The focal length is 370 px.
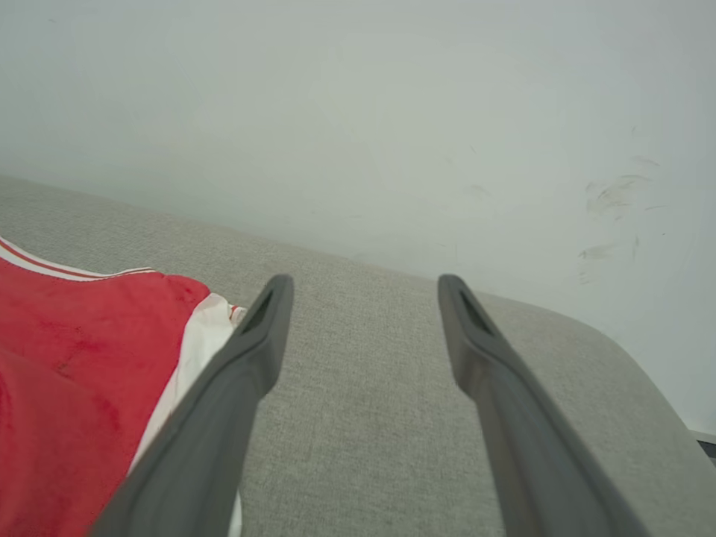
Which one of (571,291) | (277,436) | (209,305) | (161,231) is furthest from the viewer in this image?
(571,291)

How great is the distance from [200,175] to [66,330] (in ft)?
1.348

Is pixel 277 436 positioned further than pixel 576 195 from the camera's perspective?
No

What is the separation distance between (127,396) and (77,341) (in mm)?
52

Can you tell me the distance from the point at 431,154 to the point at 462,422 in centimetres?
38.3

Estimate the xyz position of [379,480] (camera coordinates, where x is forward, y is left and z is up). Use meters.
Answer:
(0.195, -0.011, -0.114)

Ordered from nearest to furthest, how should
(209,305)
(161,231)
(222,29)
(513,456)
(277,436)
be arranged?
(513,456) < (277,436) < (209,305) < (161,231) < (222,29)

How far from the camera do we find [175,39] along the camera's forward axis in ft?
1.582

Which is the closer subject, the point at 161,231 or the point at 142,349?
the point at 142,349

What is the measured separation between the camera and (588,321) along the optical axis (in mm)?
611

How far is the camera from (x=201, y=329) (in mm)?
224

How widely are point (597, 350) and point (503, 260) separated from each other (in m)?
0.226

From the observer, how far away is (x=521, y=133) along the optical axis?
19.15 inches

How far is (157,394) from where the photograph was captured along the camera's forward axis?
7.66 inches

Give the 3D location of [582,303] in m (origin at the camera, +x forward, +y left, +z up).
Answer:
(0.598, -0.376, -0.059)

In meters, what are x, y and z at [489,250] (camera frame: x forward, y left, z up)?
(0.574, -0.209, 0.030)

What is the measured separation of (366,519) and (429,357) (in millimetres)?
133

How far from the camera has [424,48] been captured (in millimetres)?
454

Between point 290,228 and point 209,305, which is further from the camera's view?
point 290,228

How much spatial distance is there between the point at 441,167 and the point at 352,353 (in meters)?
0.351

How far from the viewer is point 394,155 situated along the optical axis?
20.53 inches

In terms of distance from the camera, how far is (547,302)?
605 millimetres

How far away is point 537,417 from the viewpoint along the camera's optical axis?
6.5cm
